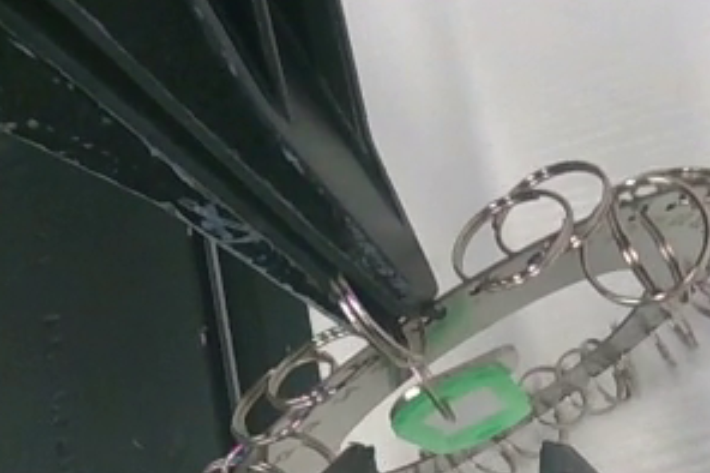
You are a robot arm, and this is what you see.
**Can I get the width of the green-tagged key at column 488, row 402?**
23 millimetres

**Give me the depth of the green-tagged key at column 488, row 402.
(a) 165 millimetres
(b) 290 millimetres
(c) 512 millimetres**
a

